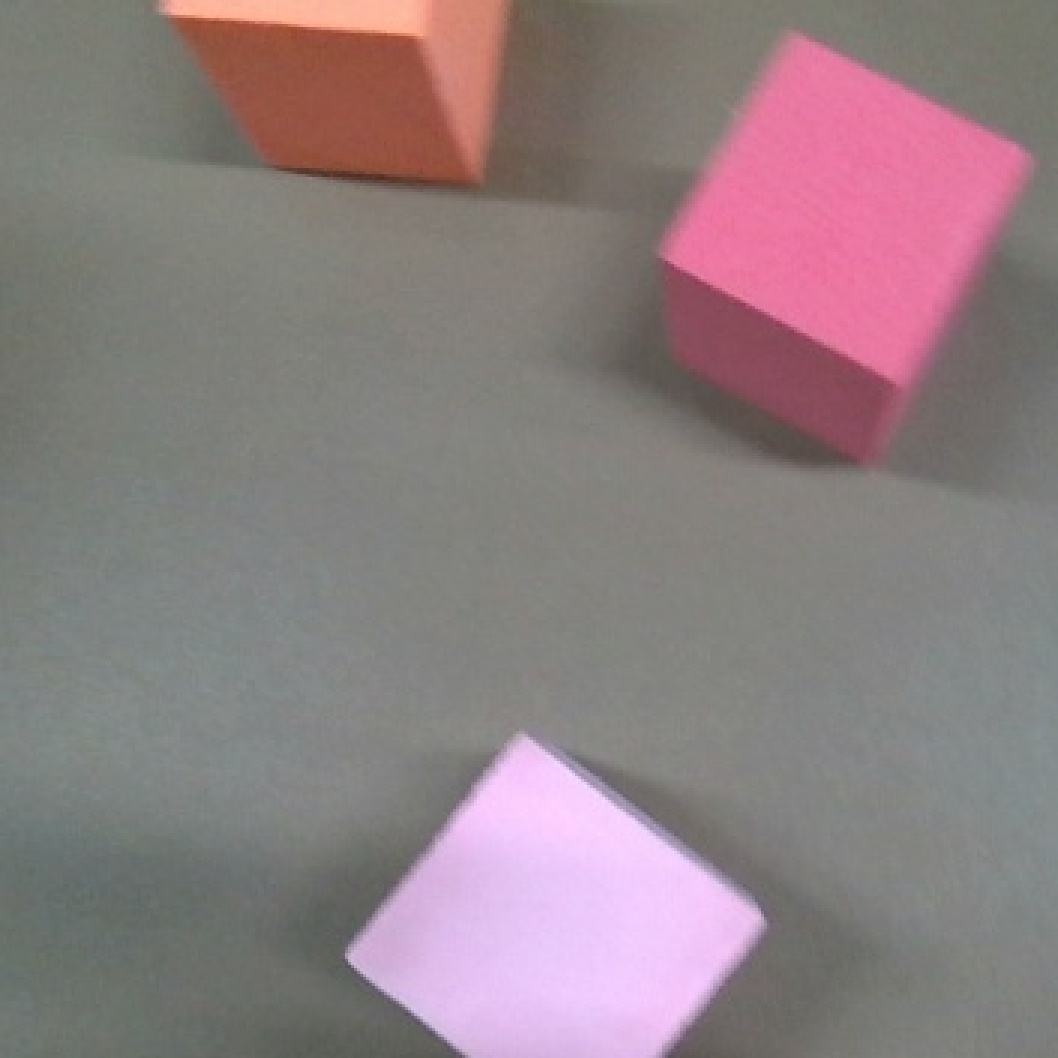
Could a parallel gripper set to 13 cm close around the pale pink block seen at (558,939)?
Yes.
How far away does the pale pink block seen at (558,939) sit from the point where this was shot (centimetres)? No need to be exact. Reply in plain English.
It's 23 cm away.
